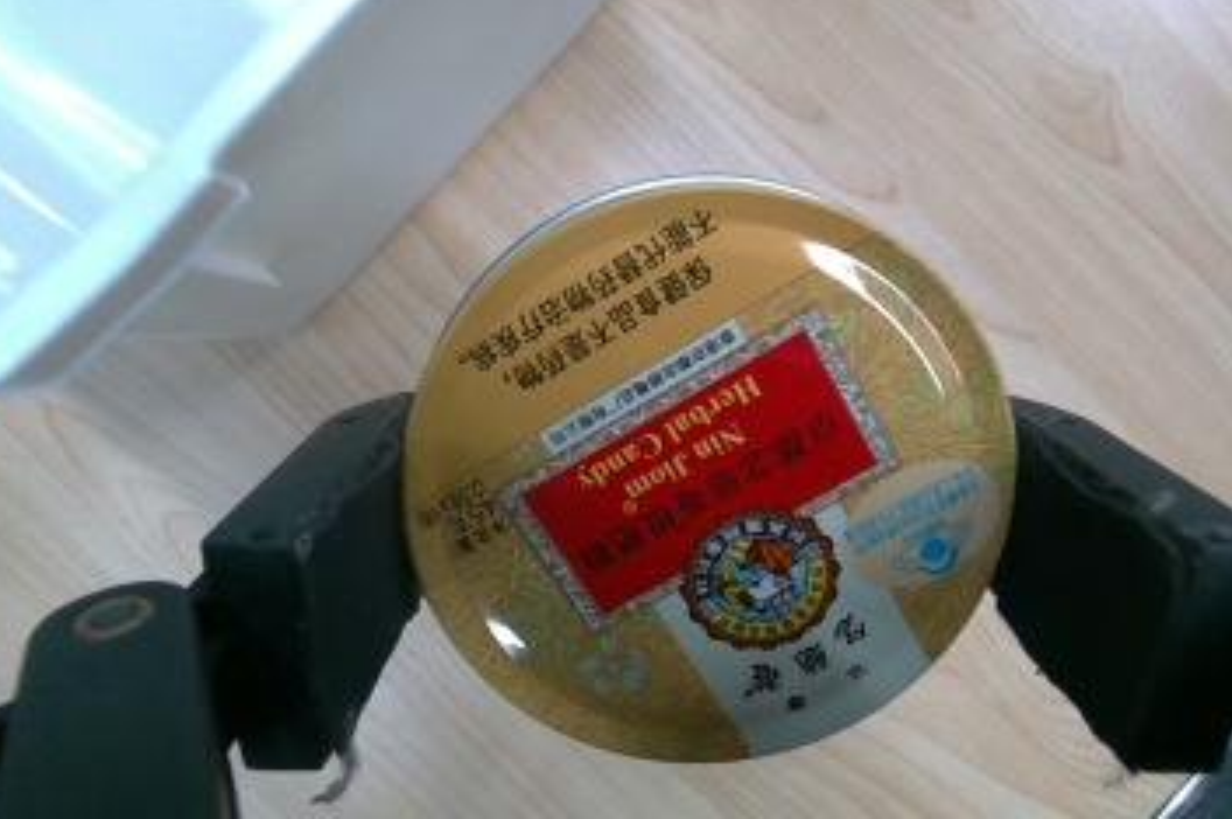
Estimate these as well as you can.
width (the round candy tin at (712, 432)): 61 millimeters
